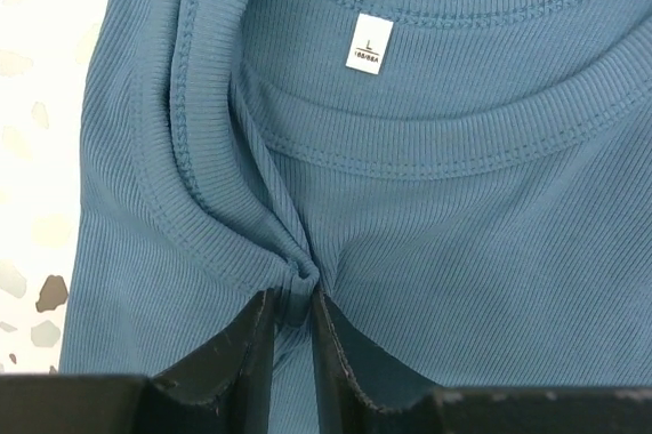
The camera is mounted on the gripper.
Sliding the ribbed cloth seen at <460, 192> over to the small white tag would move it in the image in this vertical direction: up.
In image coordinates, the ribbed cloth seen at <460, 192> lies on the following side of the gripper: right.
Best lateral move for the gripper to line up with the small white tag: right.
